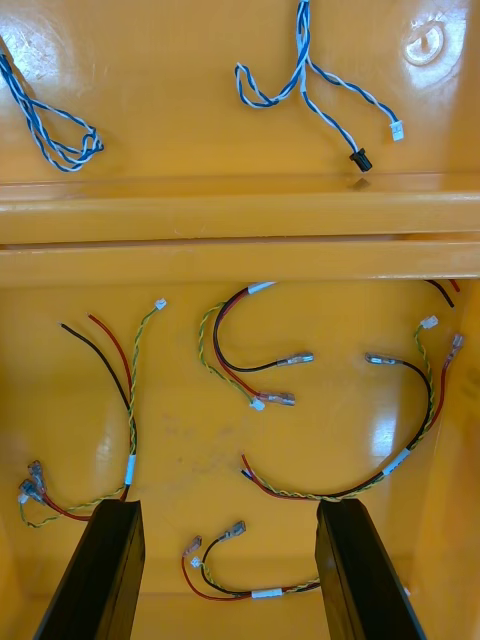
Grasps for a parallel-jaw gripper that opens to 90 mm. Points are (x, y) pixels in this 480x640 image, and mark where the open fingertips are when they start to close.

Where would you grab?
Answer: [[314, 179], [394, 126]]

